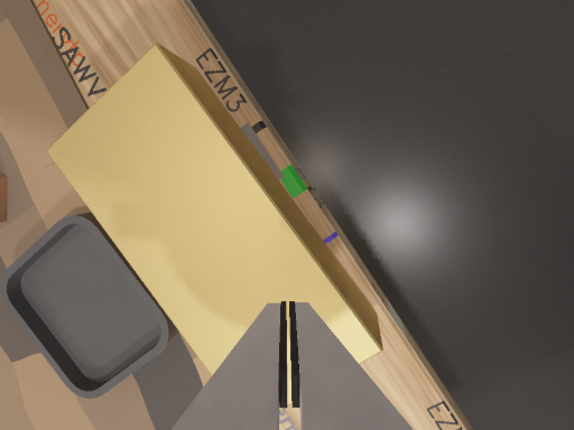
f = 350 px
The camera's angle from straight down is 13 degrees.
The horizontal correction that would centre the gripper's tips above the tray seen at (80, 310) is 4.5 inches.
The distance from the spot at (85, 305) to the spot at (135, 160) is 3.8 inches.
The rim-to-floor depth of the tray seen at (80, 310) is 0.3 inches.
